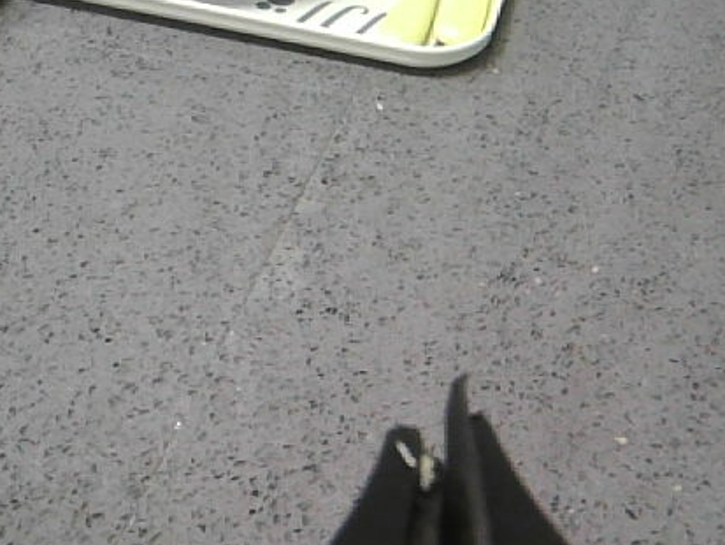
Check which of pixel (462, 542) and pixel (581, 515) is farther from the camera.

Pixel (581, 515)

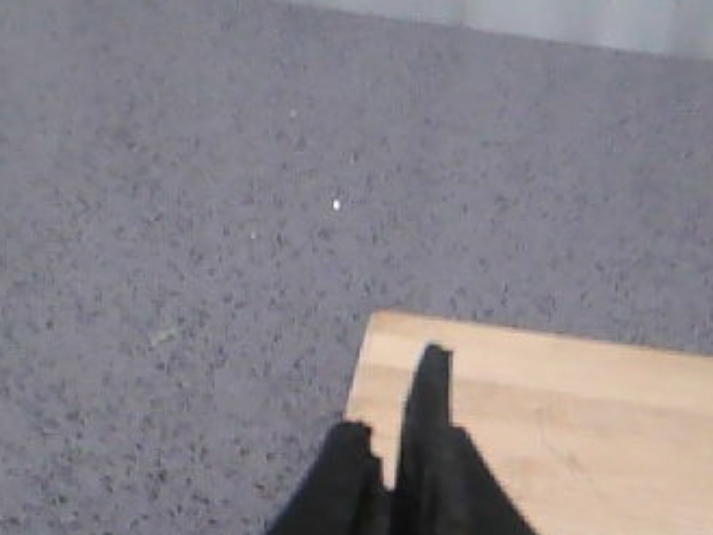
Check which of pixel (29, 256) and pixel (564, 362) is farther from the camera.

Pixel (29, 256)

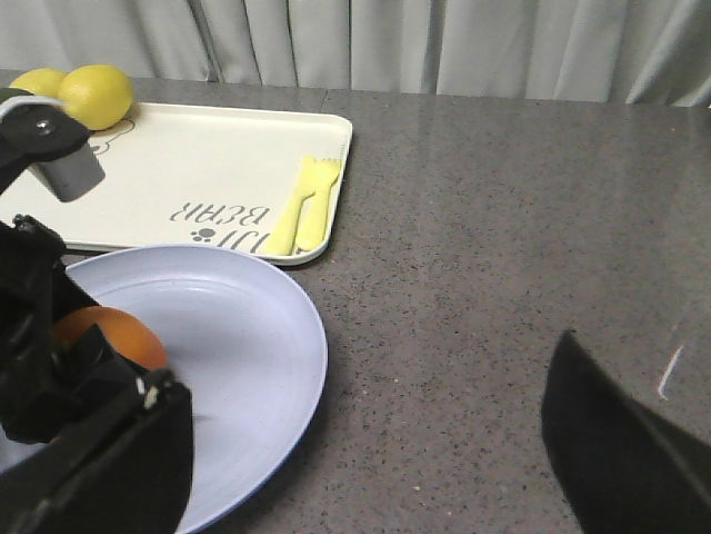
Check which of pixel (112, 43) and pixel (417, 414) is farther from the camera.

Pixel (112, 43)

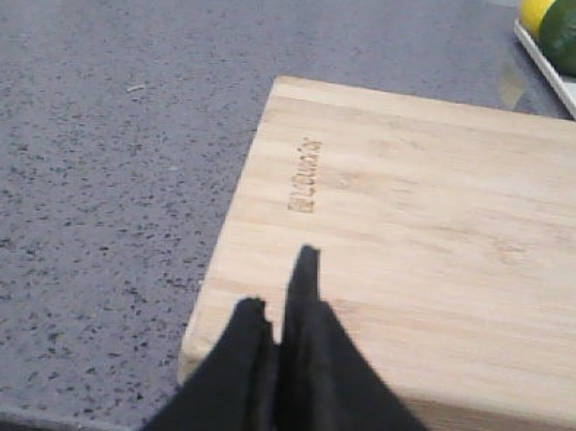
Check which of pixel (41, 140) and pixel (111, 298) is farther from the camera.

Pixel (41, 140)

